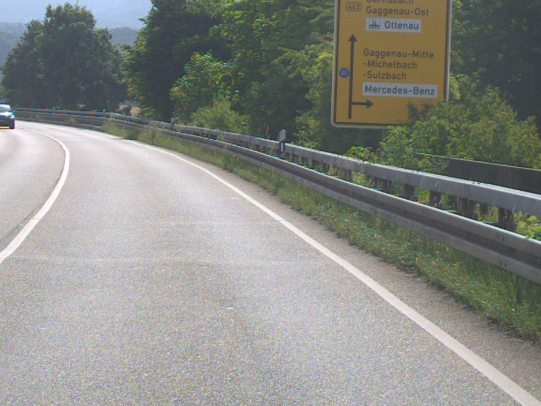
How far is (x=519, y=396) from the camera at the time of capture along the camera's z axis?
10973 millimetres

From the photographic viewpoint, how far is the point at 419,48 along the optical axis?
39.6m

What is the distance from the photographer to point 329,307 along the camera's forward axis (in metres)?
16.0

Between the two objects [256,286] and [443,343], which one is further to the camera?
[256,286]

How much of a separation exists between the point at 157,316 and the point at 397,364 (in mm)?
2979

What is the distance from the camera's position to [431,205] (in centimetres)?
2056

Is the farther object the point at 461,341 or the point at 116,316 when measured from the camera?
the point at 116,316

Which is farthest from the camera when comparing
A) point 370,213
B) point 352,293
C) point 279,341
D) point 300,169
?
point 300,169

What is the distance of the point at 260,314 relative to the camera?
50.5 feet

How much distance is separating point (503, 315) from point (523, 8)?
5569cm

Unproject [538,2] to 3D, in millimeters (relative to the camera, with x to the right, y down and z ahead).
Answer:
(9238, -6855, 68637)

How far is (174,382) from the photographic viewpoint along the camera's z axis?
37.0 ft

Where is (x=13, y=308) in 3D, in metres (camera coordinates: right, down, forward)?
(-2.00, 0.82, 15.45)

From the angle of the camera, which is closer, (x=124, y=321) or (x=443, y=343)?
(x=443, y=343)

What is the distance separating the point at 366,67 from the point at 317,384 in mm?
28724

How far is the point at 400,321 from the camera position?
15.0 metres

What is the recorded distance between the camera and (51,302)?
16.1 m

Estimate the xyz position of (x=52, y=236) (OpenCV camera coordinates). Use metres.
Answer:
(-2.68, 0.42, 24.35)

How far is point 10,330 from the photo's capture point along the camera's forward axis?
13.9 meters

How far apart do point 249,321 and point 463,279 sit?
8.71ft

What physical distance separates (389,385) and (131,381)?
4.80 feet

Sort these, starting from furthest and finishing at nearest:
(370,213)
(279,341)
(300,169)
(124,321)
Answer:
(300,169), (370,213), (124,321), (279,341)

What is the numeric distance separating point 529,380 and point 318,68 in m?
33.6
